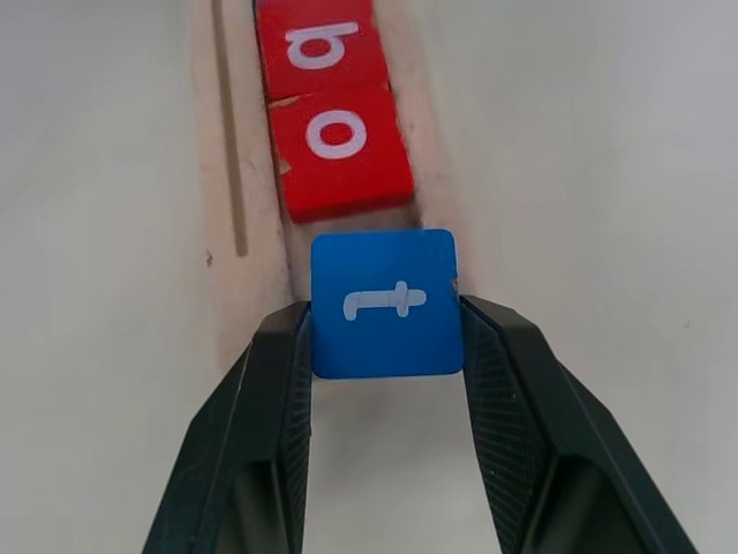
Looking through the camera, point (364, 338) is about 9.3 cm away.
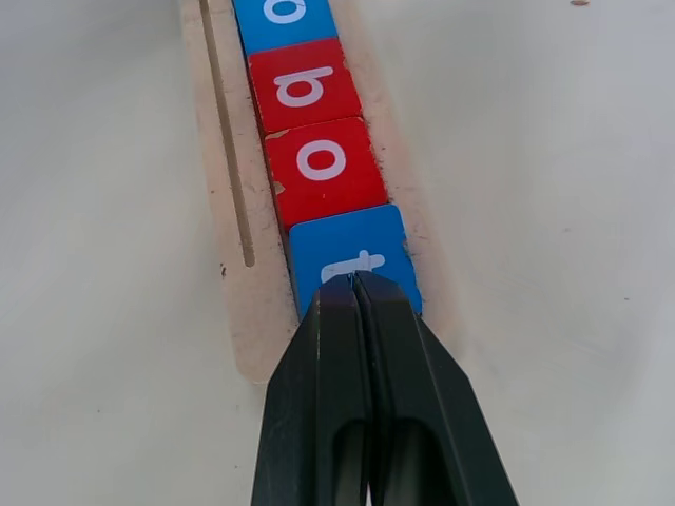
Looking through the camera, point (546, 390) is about 12.1 cm away.
